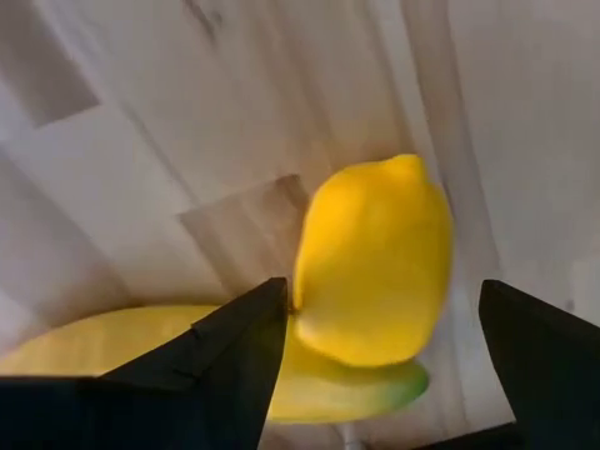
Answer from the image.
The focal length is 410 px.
Would the banana @ column 128, row 344 have to move rightward in the image to sit directly above or below the lemon @ column 371, row 275?
Answer:
Yes
Camera's view: is rightward or leftward the way to push the lemon @ column 371, row 275 so it ends up touching the banana @ column 128, row 344?
Answer:
Leftward
If the photo were read like a map with north at the top, which of the lemon @ column 371, row 275 or the banana @ column 128, row 344 would be further south?
Answer:
The banana
